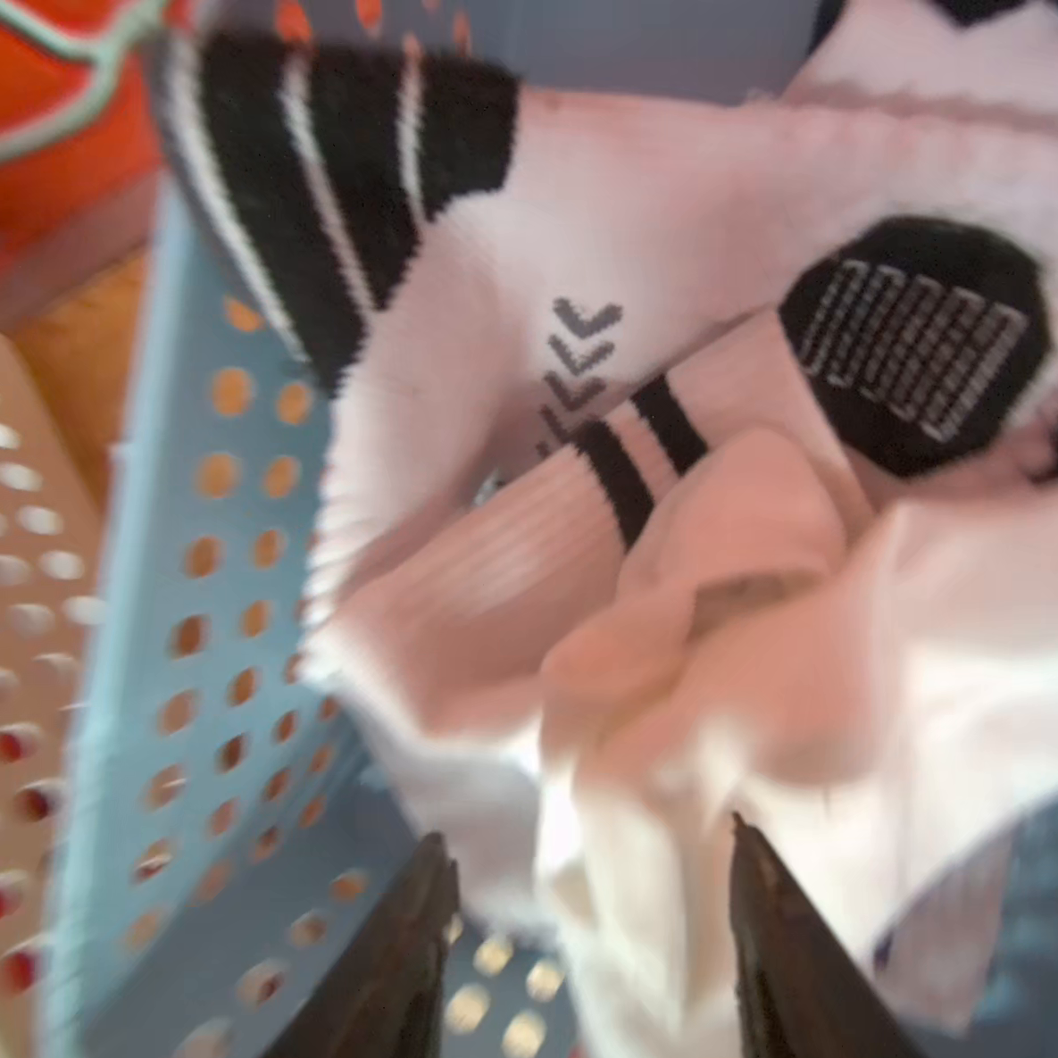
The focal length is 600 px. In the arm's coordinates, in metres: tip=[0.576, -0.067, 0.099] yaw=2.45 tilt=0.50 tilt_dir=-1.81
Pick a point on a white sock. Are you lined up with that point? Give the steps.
White sock: pixel (490, 243)
Spot straight below the gripper: (599, 858)
Gap right in the picture: about -0.020 m
Gap up in the picture: about 0.093 m
Picture right, in the arm's axes = (cos(yaw), sin(yaw)) = (cos(2.45), sin(2.45)) = (-0.770, 0.638)
Picture up, in the arm's axes = (-sin(yaw), cos(yaw)) = (-0.638, -0.770)
Move = gap right * picture right + gap up * picture up = -0.020 * (-0.770, 0.638) + 0.093 * (-0.638, -0.770) = (-0.044, -0.084) m
New position = tip + move = (0.576, -0.067) + (-0.044, -0.084) = (0.532, -0.151) m
Distance to move = sqrt((-0.044)^2 + (-0.084)^2) = 0.095 m
Lined up (within 0.02 m)? 0.095 >= 0.02, so no
